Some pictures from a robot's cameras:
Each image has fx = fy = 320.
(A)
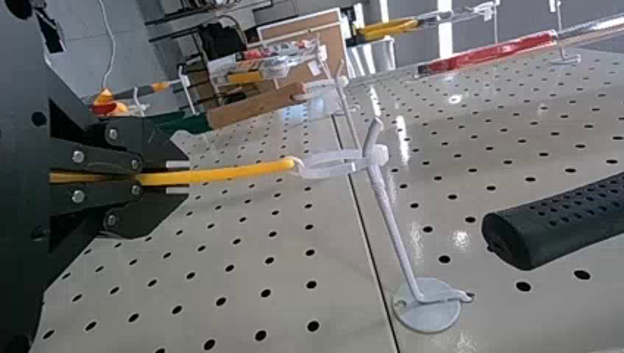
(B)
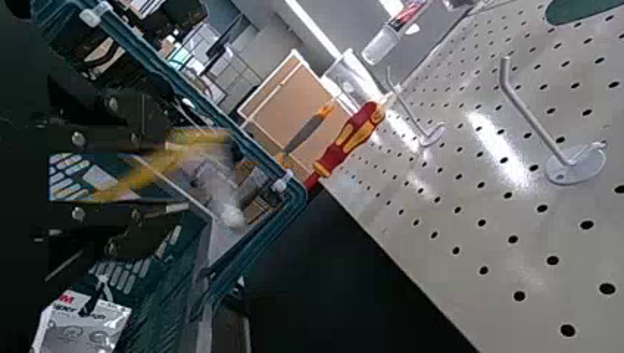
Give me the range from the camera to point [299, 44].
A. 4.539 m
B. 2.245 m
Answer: A
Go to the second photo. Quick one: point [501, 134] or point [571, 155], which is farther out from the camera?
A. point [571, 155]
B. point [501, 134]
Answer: B
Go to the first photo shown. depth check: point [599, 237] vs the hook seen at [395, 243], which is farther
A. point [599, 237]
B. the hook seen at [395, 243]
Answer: B
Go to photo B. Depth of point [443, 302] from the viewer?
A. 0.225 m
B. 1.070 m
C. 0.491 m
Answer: A
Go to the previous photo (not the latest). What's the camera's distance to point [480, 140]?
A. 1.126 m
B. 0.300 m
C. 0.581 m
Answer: B
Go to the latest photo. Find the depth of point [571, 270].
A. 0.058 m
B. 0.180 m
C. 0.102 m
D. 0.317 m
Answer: B
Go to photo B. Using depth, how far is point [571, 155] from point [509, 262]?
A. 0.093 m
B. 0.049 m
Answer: A
